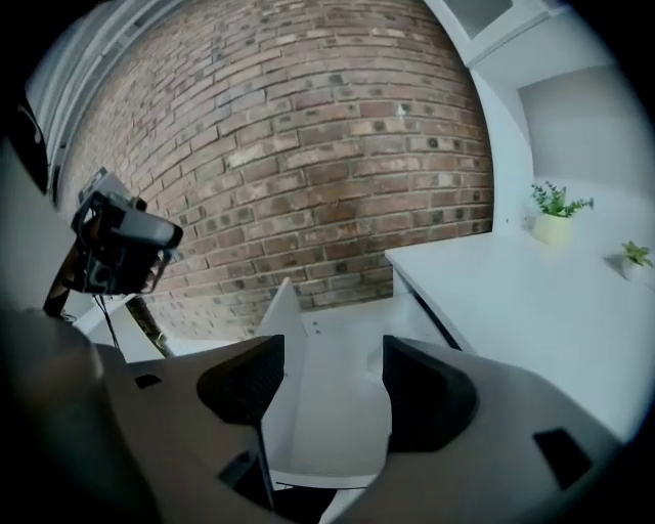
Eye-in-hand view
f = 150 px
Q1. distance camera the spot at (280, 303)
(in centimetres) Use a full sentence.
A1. In camera coordinates, the spot at (280, 303) has a depth of 29.8 centimeters.

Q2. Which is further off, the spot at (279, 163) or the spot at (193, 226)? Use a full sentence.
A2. Between the spot at (279, 163) and the spot at (193, 226), the greater distance from the camera belongs to the spot at (193, 226).

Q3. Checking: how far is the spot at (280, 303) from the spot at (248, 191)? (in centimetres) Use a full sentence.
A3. The straight-line distance between the spot at (280, 303) and the spot at (248, 191) is 34.5 centimeters.

